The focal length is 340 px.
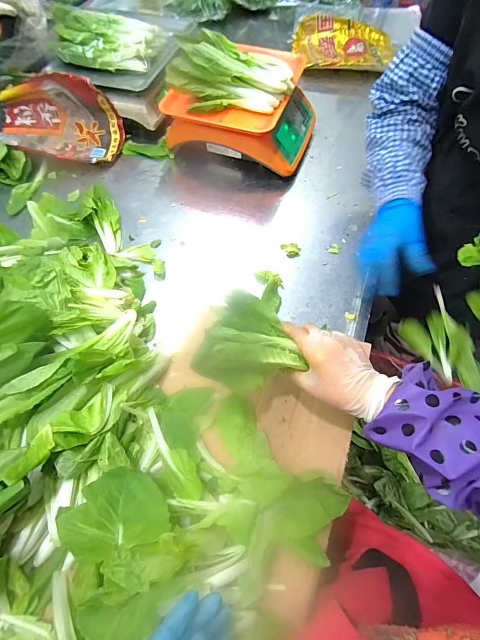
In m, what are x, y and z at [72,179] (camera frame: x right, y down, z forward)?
(-0.361, -0.303, 0.724)

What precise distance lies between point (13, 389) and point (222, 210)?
47.8cm

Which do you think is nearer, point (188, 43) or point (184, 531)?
point (184, 531)

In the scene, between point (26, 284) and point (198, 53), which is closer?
point (26, 284)

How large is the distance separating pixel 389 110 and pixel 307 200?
7.98 inches

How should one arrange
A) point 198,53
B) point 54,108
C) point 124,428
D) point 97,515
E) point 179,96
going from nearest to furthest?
1. point 97,515
2. point 124,428
3. point 198,53
4. point 179,96
5. point 54,108

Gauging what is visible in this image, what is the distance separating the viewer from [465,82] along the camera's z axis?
45.4 cm

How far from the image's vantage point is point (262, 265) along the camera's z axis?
631 mm

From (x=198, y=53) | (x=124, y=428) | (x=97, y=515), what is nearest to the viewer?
(x=97, y=515)

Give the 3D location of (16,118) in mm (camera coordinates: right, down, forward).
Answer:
(-525, -474, 789)

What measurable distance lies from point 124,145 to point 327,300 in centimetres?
57.7

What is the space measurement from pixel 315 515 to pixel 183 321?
0.35 m

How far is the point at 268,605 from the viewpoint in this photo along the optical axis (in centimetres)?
36.4

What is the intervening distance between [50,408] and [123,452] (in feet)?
0.34

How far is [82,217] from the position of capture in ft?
2.08

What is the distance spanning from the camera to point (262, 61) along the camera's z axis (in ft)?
2.11

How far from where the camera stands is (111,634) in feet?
1.05

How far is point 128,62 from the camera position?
0.71m

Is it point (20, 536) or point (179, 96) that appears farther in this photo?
point (179, 96)

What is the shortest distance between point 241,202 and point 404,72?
335 millimetres

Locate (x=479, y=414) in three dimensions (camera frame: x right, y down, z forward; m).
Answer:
(0.234, 0.092, 0.328)

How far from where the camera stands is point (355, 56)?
0.94 meters

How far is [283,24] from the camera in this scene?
1.14 metres
